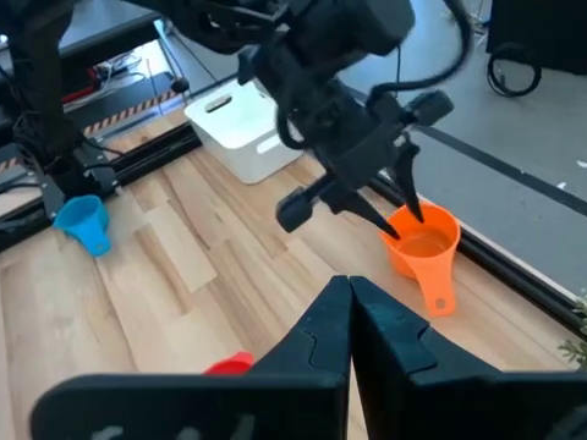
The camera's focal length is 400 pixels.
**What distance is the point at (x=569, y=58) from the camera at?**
Estimated at 2035mm.

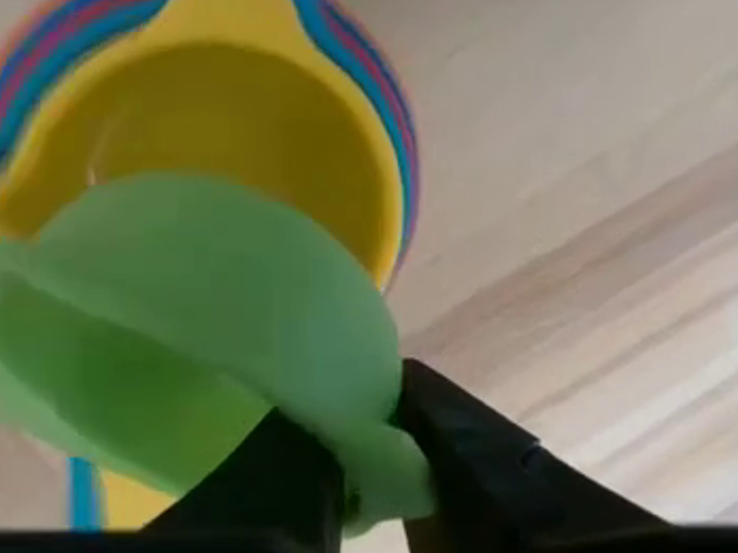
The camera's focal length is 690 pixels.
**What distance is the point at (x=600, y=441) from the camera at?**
Estimated at 249mm.

